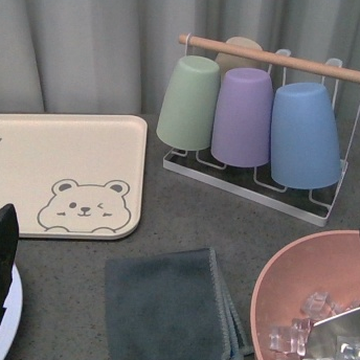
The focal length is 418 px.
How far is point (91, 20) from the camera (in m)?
0.65
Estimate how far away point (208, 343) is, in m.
0.36
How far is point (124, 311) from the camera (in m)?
0.40
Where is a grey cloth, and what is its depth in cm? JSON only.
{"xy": [167, 304], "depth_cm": 40.0}
